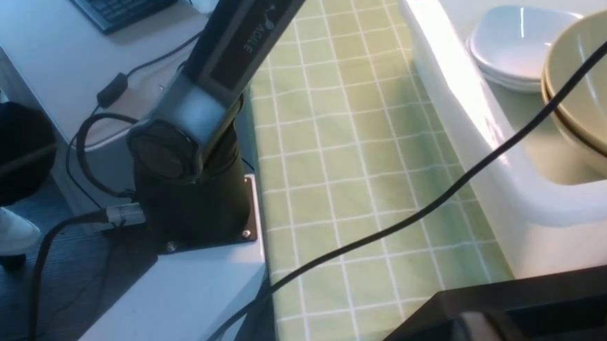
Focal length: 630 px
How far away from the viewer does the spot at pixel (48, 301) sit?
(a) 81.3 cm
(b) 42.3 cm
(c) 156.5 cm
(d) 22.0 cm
c
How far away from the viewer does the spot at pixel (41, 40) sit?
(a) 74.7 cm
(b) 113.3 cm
b
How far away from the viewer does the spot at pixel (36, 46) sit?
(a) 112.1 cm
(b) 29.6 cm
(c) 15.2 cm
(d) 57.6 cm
a
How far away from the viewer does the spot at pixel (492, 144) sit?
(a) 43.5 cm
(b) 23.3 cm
a
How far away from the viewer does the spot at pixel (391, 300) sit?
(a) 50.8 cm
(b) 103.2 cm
a
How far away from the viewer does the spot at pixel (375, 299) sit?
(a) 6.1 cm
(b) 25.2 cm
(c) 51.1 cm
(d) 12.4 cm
c
